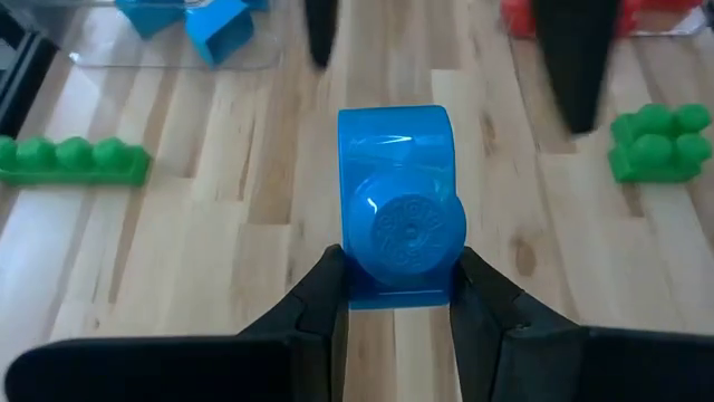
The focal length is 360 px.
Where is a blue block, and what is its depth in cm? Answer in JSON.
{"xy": [403, 210], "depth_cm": 8.0}
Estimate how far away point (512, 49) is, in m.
0.39
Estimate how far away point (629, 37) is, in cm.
39.4
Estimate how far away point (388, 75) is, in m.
0.38
